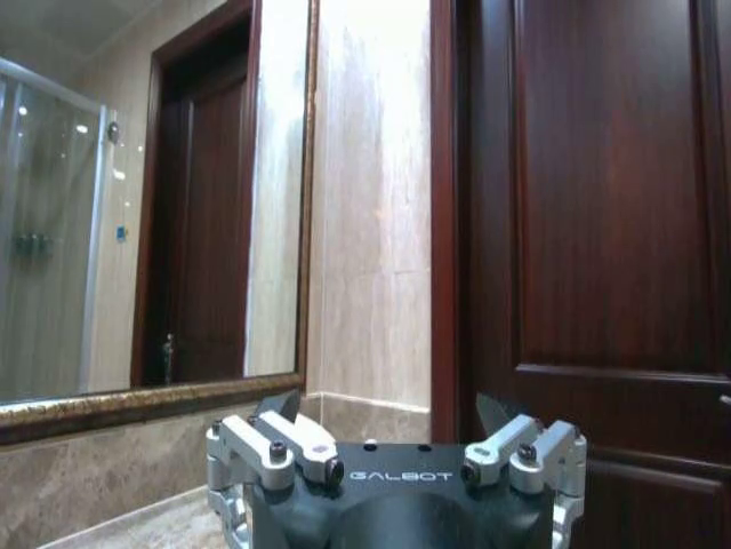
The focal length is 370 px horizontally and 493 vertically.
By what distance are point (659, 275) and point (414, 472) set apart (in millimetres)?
936

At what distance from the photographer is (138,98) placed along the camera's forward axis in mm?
1787

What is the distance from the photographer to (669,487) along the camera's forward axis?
778mm

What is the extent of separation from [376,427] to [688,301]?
0.747m

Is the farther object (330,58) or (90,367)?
(90,367)

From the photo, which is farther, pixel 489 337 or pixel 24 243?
pixel 24 243

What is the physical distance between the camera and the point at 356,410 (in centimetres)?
105.0

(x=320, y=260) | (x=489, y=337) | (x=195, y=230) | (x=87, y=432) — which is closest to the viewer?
(x=87, y=432)

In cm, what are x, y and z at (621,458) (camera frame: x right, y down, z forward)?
(55.3, 30.2, 82.4)

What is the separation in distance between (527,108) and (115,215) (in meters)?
1.853

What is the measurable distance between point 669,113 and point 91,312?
233.3cm

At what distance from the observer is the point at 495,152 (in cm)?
103.3

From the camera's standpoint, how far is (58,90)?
1849 millimetres

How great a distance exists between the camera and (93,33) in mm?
1947

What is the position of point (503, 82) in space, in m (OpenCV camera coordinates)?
(0.364, -0.406, 1.039)

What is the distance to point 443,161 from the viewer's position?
3.232 ft

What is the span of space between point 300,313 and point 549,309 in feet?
2.154

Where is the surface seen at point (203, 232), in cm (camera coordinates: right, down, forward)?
(-73.7, -14.5, 162.0)

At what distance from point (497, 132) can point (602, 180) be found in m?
0.280

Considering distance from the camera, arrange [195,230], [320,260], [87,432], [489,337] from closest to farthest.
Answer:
[87,432], [489,337], [320,260], [195,230]

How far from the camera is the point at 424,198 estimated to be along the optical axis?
1.026 metres

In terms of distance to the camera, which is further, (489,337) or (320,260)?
(320,260)

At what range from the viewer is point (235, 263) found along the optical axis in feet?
4.603
